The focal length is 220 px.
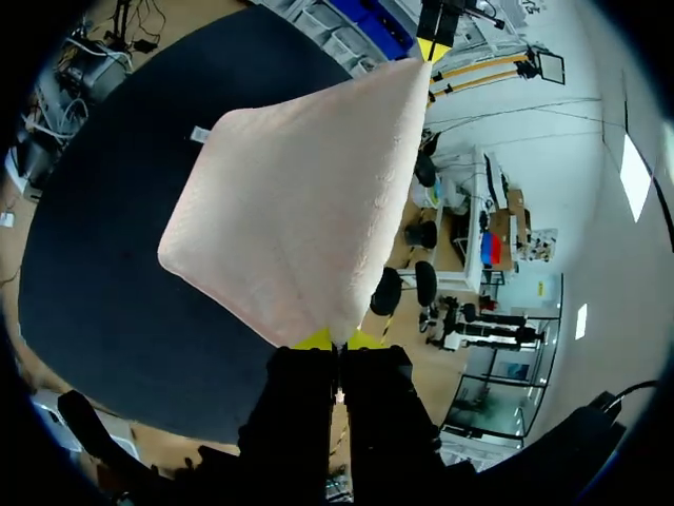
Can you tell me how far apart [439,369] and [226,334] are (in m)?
3.18

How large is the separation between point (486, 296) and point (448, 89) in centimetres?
371.5

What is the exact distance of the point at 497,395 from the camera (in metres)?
2.63

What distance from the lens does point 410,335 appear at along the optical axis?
210.1 centimetres

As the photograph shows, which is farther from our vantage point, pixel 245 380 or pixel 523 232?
pixel 523 232

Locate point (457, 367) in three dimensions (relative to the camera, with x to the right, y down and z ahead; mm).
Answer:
(2043, 2066, 3148)

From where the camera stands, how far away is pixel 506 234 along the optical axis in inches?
80.34

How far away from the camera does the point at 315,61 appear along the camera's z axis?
20.27 inches

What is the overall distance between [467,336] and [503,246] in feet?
3.73

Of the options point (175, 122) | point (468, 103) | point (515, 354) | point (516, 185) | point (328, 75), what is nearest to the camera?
point (175, 122)

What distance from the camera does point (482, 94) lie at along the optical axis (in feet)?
4.21

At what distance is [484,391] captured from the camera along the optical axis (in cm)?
285.9

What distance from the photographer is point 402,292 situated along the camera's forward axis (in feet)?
6.57

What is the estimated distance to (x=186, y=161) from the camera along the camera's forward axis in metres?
0.32

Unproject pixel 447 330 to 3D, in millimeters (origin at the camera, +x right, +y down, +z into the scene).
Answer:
(1170, 891, 2169)

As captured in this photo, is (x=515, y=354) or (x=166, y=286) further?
(x=515, y=354)

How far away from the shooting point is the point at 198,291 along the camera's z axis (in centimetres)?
34.4

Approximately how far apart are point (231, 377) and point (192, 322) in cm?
14.7

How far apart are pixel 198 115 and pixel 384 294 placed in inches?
48.82

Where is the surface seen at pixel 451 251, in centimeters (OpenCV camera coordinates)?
(141.8, 1.1, 264.4)

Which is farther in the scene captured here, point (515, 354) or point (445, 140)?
point (515, 354)

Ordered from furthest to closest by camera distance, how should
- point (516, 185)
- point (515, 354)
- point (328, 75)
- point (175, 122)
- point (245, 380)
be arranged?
point (515, 354) → point (516, 185) → point (328, 75) → point (245, 380) → point (175, 122)

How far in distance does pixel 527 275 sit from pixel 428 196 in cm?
314.9
